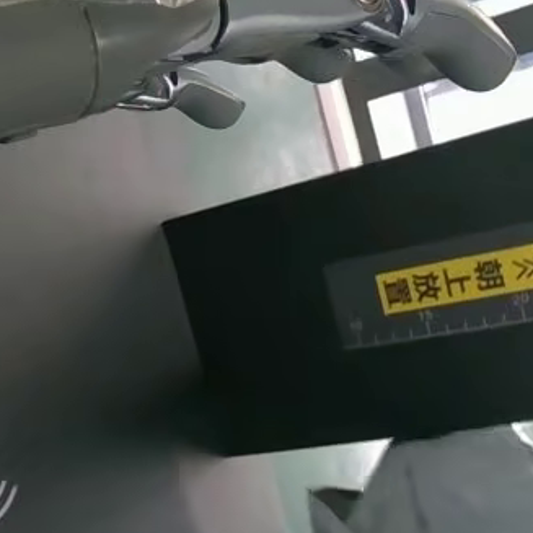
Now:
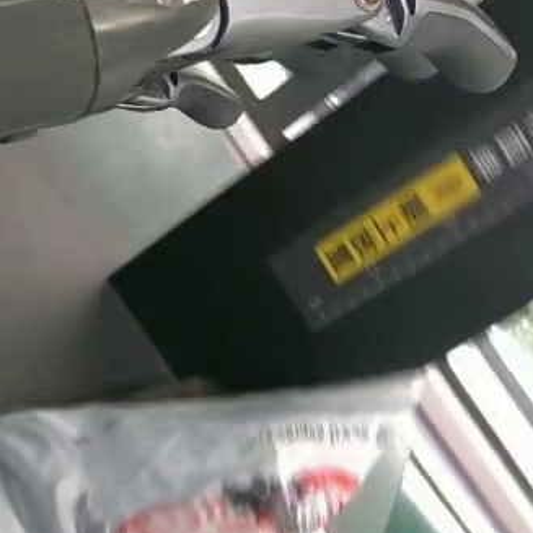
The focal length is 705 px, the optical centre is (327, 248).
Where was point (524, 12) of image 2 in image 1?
out of view
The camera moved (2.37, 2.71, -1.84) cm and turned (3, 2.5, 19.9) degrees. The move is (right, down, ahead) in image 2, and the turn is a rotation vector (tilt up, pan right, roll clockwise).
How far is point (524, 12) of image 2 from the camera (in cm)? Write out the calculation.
Same point in image 1: out of view, so can't triangulate
Estimated depth ≈ 35.2 cm
